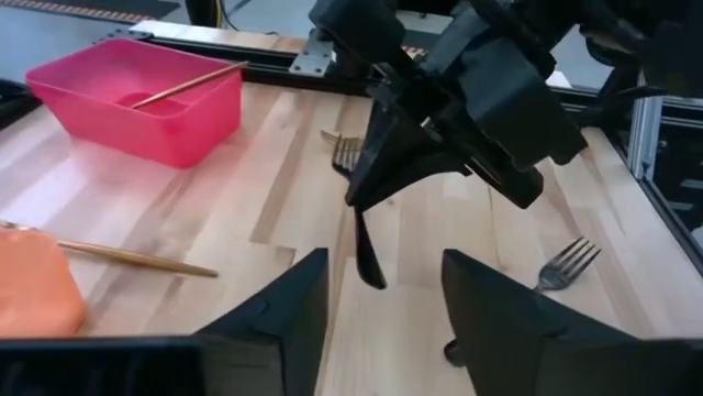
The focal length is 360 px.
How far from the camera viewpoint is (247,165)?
38.3 centimetres

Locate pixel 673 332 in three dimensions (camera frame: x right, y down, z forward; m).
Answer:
(0.249, 0.102, 0.275)

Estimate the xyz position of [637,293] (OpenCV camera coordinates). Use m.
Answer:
(0.240, 0.078, 0.299)

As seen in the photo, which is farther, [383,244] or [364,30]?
[383,244]

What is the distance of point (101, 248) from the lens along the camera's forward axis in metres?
0.288

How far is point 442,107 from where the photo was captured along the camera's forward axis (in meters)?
0.204

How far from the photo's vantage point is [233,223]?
0.324 metres

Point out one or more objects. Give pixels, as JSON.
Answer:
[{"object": "dark metal fork", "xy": [366, 248]}]

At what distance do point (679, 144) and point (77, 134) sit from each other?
748mm

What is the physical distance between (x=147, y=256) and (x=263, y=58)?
376 mm

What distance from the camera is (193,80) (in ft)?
1.318

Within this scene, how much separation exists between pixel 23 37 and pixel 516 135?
349.7cm

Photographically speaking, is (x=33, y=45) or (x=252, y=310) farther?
(x=33, y=45)

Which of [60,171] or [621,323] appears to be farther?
[60,171]

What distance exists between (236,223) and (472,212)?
228mm

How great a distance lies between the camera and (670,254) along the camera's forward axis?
1.088 feet

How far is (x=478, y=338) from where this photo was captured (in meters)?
0.082

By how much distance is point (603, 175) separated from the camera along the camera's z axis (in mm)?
413
